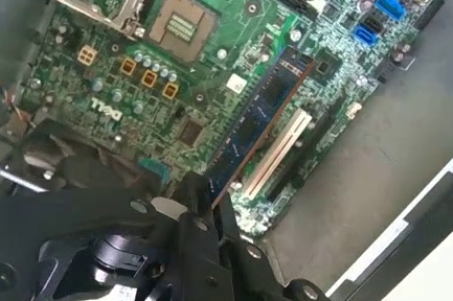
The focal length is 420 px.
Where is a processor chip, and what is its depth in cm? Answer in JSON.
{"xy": [183, 25], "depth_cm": 30.8}
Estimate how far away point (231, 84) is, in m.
0.330
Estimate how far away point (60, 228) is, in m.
0.088
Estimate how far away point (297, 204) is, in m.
0.369
